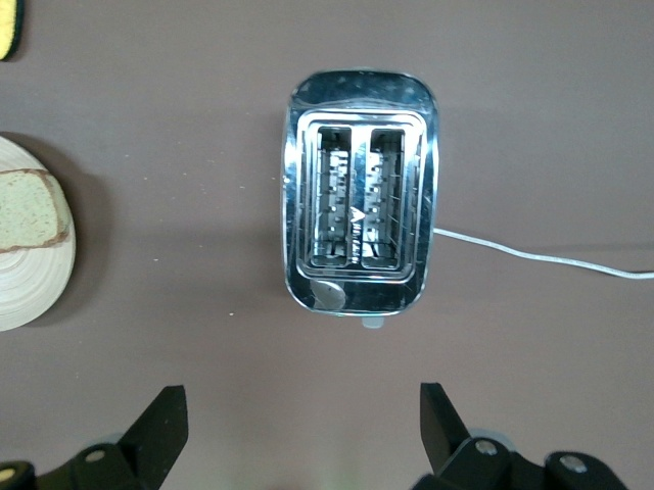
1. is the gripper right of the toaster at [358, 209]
No
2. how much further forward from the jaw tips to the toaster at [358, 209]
243 millimeters
